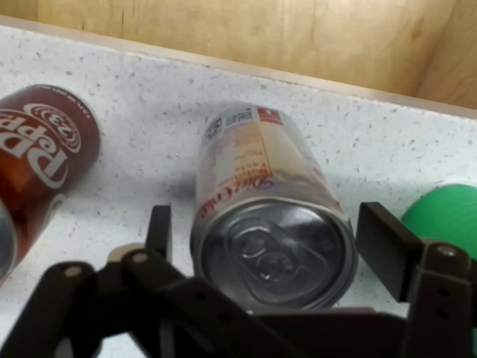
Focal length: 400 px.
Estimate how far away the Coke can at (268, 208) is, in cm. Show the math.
Actual size ≈ 5.4 cm
Endpoints: (195, 202), (347, 216)
Size in pixels = sqrt((347 - 195)^2 + (216 - 202)^2) = 153 px
Depth = focal length * actual size / size in pixels = 400 * 5.4 / 153 = 14.1 cm
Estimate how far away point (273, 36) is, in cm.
34.6
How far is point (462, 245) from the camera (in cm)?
19.2
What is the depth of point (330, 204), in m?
0.137
